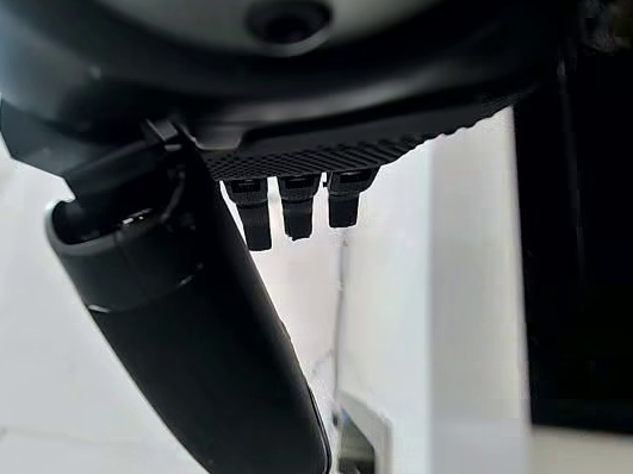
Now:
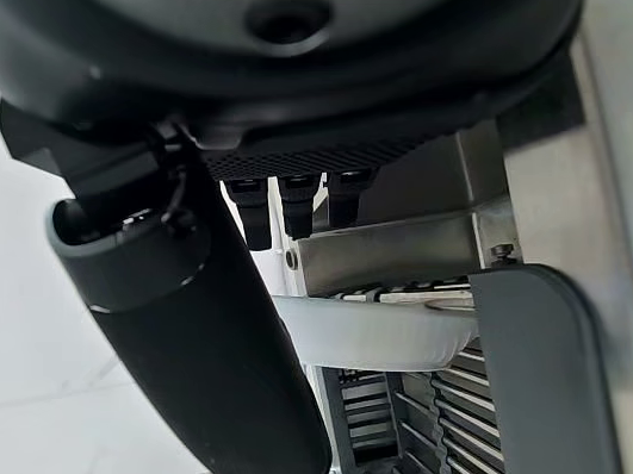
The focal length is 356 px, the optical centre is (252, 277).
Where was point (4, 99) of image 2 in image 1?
on the gripper
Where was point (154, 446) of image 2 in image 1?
out of view
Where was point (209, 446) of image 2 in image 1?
on the gripper
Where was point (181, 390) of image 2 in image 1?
on the gripper
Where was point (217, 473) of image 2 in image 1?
on the gripper
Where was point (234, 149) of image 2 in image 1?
on the gripper
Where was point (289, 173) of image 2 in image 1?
on the gripper
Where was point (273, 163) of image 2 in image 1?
on the gripper
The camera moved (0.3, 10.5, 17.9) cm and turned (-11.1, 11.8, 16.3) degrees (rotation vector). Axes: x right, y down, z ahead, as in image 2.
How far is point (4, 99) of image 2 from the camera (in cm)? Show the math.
In image 1: it moves with the camera, so can't triangulate
Depth ≈ 5.0 cm
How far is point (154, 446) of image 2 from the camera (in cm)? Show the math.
In image 1: out of view, so can't triangulate
Depth ≈ 52.4 cm
